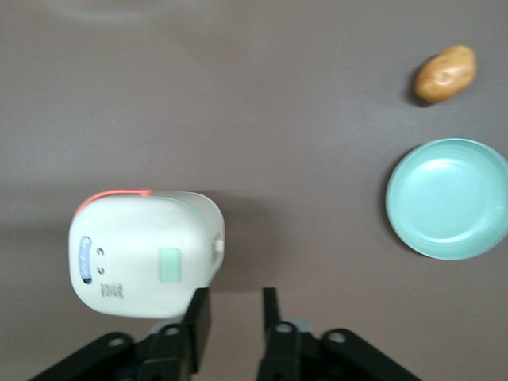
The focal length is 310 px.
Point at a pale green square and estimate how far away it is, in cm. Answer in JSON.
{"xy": [171, 265], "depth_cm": 38.2}
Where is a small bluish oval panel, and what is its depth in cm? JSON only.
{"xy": [84, 258], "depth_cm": 39.3}
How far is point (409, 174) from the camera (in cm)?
50.3
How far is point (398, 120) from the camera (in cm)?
51.1
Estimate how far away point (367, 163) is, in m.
0.522
